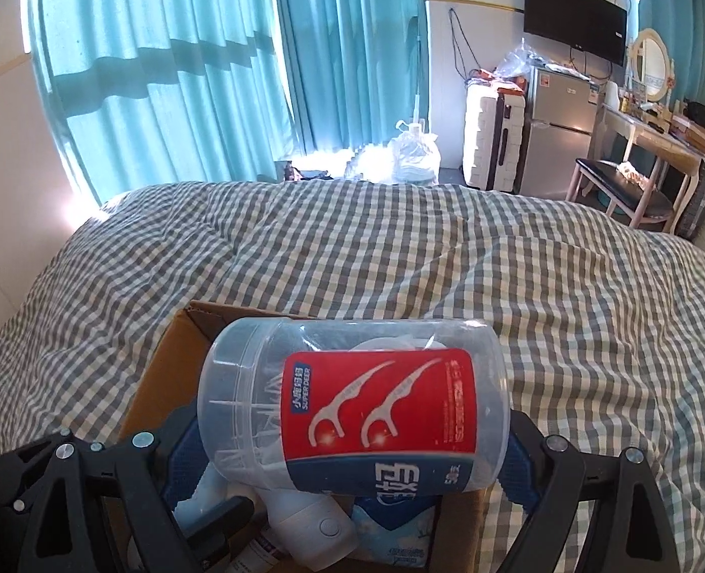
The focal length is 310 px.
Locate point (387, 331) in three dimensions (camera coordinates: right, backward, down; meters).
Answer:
(0.010, -0.093, 0.014)

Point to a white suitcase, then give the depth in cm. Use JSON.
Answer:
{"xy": [491, 137], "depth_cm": 136.2}

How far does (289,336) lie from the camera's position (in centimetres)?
9.2

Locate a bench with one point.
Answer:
(620,188)

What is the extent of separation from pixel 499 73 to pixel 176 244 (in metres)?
1.79

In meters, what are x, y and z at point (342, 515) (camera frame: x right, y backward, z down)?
(-0.006, -0.141, 0.128)

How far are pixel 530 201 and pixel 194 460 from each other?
0.45 meters

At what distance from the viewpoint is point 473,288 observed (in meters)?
0.29

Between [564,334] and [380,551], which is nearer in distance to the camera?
[380,551]

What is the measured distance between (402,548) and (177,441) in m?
0.16

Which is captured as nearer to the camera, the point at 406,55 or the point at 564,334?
the point at 564,334

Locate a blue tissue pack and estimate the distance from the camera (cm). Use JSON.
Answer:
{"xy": [397, 532], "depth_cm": 14.6}

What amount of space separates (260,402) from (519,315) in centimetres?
25.8

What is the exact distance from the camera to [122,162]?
0.78m

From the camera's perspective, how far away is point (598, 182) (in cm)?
98.8

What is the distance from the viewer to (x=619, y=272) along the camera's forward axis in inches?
10.88

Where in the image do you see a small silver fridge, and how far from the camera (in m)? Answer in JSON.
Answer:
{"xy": [562, 122], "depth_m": 1.203}

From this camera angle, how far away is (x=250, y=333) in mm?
93

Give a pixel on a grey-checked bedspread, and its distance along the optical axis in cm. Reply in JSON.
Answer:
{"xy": [402, 264], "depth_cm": 32.4}

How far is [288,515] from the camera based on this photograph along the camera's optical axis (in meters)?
0.13

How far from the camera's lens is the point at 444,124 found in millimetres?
1767

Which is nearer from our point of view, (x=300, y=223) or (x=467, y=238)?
(x=467, y=238)

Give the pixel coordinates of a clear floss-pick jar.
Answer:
(357, 406)
